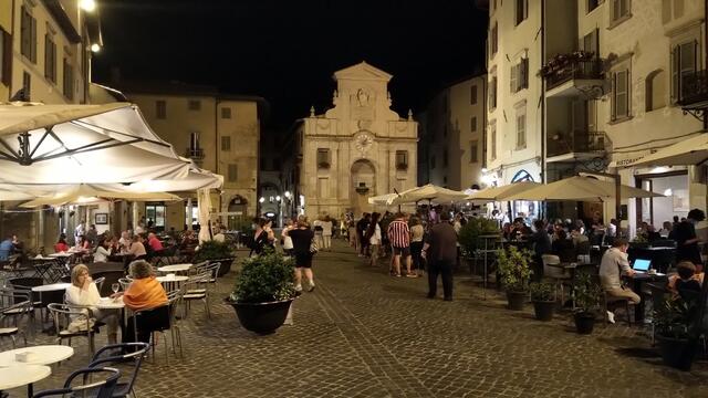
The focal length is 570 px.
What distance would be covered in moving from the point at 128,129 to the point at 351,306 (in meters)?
6.22

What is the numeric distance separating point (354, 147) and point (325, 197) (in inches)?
197

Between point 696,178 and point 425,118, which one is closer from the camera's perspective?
point 696,178

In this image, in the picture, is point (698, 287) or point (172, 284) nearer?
point (698, 287)

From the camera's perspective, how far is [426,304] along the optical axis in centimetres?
1096

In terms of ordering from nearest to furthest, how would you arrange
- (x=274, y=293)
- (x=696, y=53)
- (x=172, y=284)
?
(x=274, y=293) < (x=172, y=284) < (x=696, y=53)

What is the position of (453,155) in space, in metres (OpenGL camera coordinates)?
(8.84, 3.90, -50.47)

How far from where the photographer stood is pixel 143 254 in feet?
43.4

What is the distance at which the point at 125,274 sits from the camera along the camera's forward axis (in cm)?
961

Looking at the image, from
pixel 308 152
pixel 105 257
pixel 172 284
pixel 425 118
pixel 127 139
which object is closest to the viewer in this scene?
pixel 127 139

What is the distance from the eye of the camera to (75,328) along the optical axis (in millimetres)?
6941

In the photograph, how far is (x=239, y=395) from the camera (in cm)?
579

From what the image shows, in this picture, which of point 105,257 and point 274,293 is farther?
point 105,257

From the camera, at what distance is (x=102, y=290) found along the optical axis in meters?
8.66

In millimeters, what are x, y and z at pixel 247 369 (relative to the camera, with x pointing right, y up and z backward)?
(-1264, -2024, -6691)

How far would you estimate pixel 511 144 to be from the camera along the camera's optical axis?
28047 mm

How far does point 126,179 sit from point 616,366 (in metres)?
6.39

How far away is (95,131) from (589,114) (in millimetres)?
20299

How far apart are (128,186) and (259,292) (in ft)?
12.8

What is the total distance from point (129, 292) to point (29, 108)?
2817mm

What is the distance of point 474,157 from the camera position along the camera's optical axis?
4834cm

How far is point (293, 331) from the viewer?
28.6 ft

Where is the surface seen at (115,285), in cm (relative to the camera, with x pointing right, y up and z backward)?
(-356, -130, -845)
